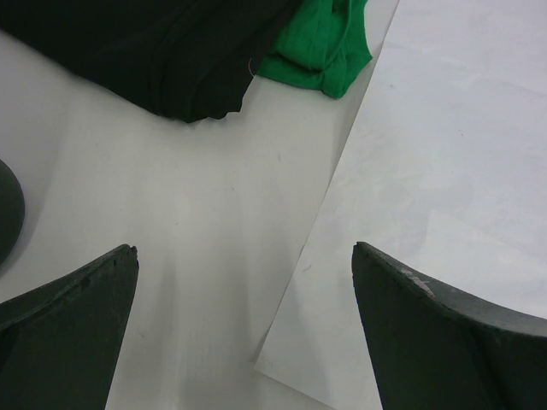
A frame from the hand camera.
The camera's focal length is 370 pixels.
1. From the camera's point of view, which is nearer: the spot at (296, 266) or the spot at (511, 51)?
spot at (296, 266)
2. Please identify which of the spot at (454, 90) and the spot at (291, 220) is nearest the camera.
spot at (291, 220)
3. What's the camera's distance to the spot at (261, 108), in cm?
25.1
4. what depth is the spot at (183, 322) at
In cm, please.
18.3
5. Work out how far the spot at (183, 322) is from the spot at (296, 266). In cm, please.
6.6
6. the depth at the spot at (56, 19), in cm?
23.6
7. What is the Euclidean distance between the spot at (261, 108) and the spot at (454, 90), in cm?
14.2
